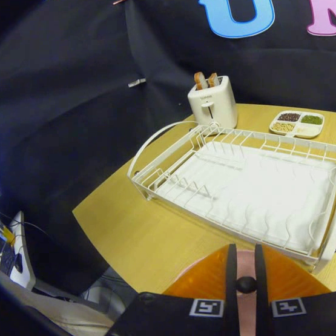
the toaster seen at <212, 101> distance to camera:
51.7 cm
camera depth of the divided tray seen at <297, 122>:
47.1 cm
the divided tray seen at <297, 122> ↔ the orange plate seen at <206, 281> distance:
56.4 cm
nearest pick (the orange plate seen at <206, 281>, the rack seen at <249, 185>):
the orange plate
distance from camera to the table seen at <140, 233>:
39.7 cm
range the table seen at <140, 233> to the rack seen at <249, 185>:
25.5 cm
point <325, 157> distance to camera:
32.6 cm
